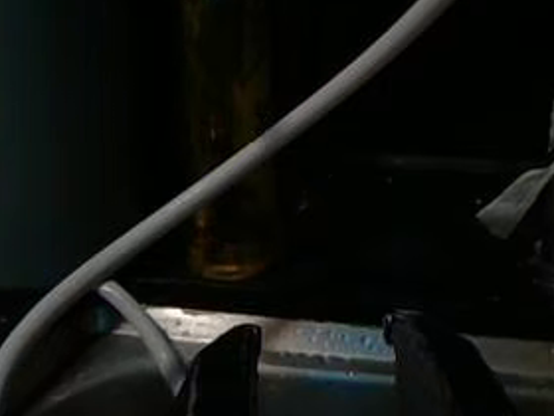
The photo places the spot at (20, 270) at a depth of 16.9 in.
The photo places the spot at (533, 341) at a depth of 15.9 in.
Looking through the camera, the spot at (202, 139) is about 16.9 in away.
The spot at (86, 290) sits 14.2 in from the camera.
